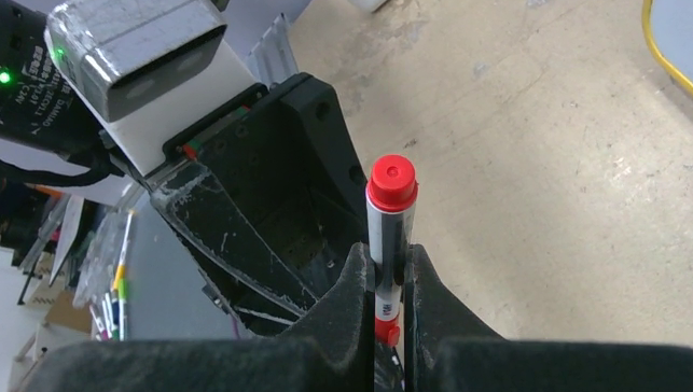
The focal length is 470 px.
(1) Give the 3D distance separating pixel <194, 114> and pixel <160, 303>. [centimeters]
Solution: It comes to 57.4 centimeters.
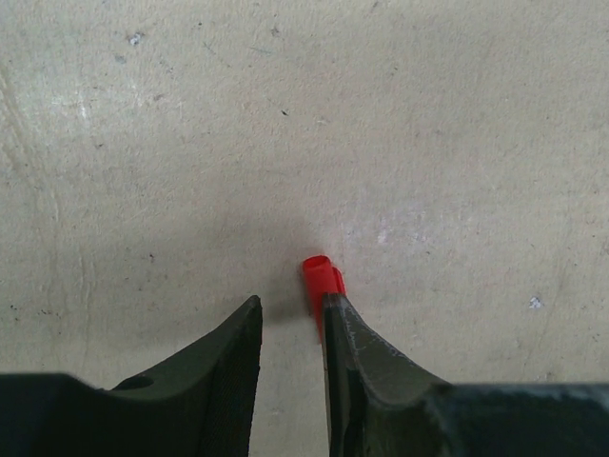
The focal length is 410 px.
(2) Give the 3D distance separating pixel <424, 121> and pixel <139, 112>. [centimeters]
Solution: It comes to 9.8 centimeters.
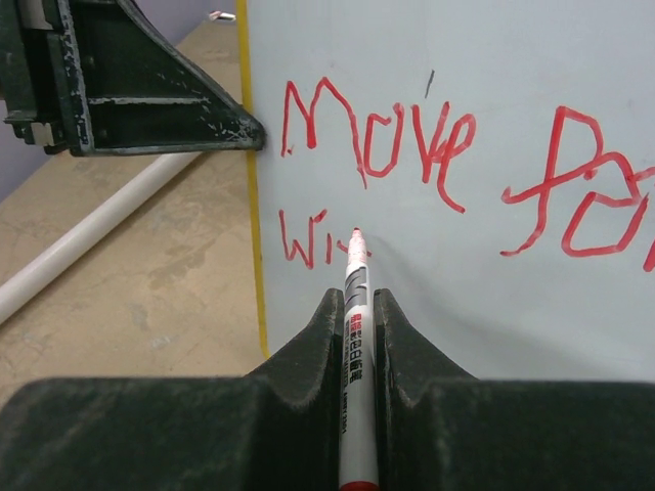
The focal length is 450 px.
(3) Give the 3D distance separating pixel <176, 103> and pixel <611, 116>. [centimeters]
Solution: It comes to 18.9 centimeters.
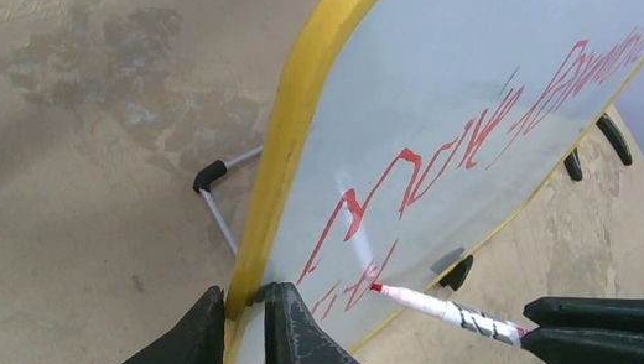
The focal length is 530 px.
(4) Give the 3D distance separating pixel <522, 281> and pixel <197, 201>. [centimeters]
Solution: It comes to 31.2 centimeters.
